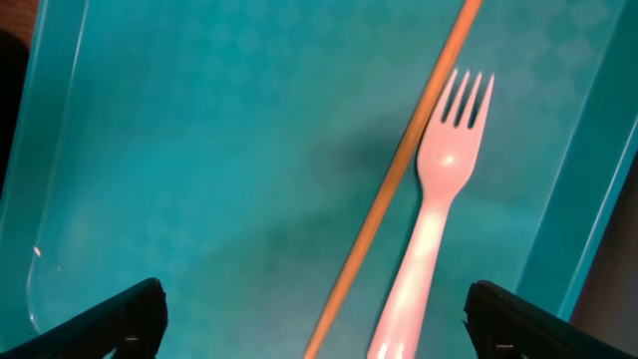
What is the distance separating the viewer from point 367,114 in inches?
6.35

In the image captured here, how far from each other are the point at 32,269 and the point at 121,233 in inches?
2.88

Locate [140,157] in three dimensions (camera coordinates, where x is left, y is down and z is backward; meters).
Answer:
(0.103, -0.012, -0.189)

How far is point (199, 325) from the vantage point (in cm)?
18.6

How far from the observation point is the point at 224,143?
178 mm

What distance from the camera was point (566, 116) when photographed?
0.144 metres

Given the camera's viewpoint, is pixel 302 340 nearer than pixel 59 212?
Yes

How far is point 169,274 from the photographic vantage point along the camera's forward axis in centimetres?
18.9

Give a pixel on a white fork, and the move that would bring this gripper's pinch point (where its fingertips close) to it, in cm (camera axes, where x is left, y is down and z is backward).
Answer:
(438, 199), offset (-5.7, -2.5, -5.5)

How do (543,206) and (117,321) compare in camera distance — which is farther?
(543,206)

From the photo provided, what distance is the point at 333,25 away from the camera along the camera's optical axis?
163 millimetres

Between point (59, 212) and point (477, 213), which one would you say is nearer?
point (477, 213)

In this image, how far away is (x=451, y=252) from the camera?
0.157 metres

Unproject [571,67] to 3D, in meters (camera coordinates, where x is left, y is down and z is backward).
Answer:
(-0.114, -0.049, -0.143)

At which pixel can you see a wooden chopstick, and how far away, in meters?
[400, 171], 0.158 meters

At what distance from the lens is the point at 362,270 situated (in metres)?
0.165

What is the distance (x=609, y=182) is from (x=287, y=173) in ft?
0.462

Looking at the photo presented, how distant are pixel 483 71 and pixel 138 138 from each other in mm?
189

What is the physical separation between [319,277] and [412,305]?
0.157 ft
